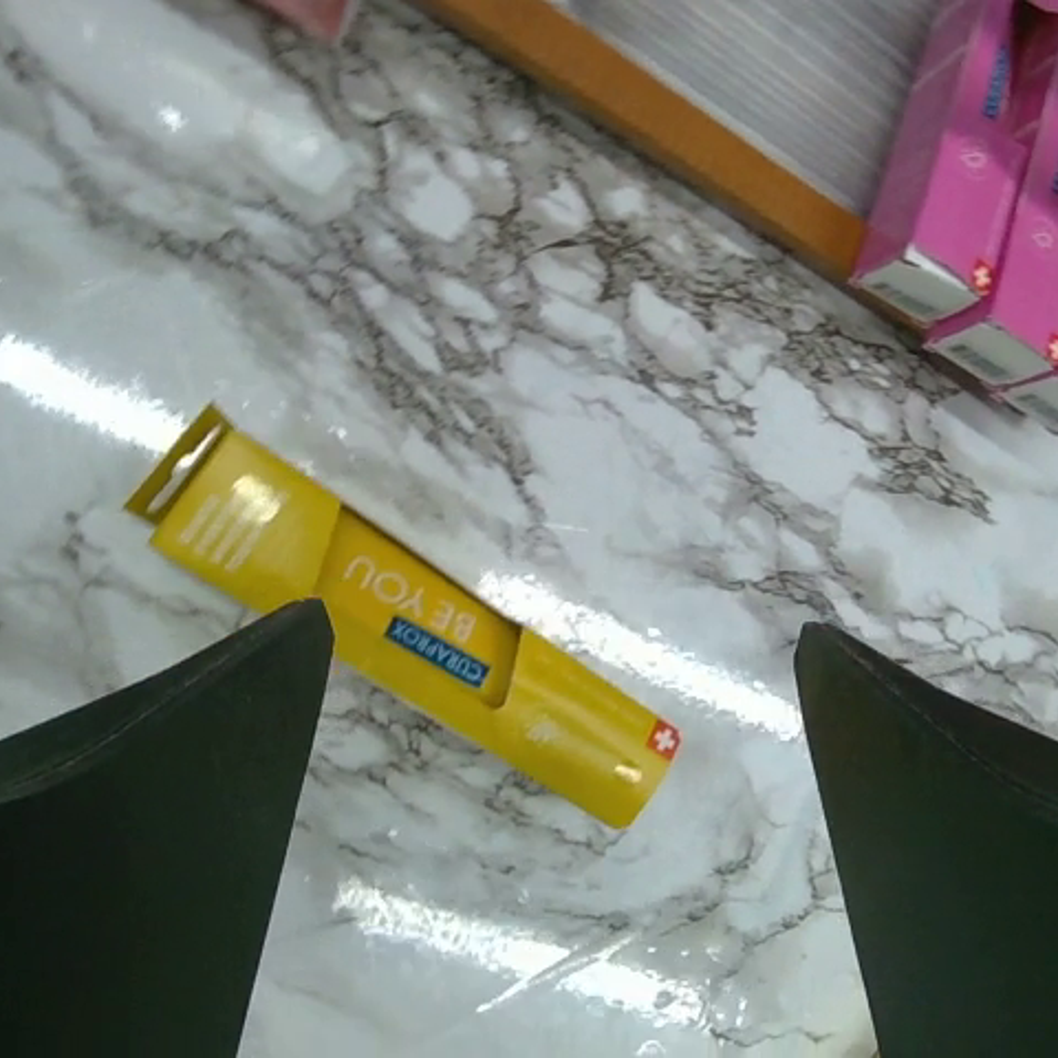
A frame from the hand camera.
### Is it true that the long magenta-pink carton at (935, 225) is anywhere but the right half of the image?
no

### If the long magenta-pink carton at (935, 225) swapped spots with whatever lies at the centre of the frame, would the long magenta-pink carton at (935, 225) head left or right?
left

